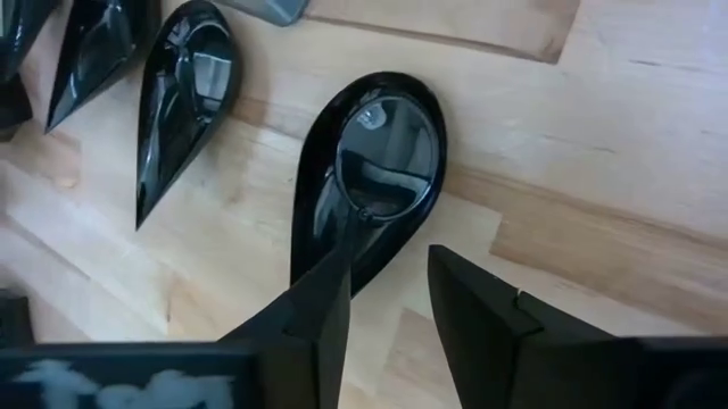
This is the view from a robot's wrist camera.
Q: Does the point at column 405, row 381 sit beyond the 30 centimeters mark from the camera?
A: No.
